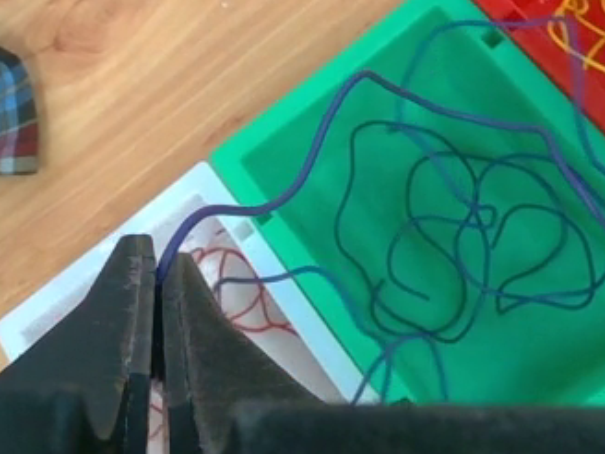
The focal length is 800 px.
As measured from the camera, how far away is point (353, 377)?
305mm

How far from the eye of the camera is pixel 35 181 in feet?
1.410

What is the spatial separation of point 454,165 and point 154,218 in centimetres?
14.4

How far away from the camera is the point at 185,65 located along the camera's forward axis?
0.425 metres

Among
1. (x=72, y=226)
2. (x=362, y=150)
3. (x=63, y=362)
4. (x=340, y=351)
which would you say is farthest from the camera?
(x=72, y=226)

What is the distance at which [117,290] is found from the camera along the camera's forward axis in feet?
0.381

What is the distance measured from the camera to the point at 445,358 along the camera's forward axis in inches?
14.74

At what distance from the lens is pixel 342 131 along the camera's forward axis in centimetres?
37.4

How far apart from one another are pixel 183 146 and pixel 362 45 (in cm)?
13.0

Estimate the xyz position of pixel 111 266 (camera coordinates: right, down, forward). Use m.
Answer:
(-0.032, 0.007, 0.129)

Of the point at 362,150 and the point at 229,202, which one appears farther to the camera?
the point at 362,150

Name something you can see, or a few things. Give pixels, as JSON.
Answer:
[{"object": "blue cable", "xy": [456, 215]}]

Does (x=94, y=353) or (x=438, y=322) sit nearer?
(x=94, y=353)

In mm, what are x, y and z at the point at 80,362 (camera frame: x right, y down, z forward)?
(-25, 15, 88)

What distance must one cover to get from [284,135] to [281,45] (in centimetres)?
10.3

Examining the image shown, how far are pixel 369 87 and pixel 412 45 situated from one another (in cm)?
2.5

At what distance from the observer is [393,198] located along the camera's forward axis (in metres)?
0.387

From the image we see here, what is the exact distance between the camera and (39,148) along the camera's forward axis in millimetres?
432
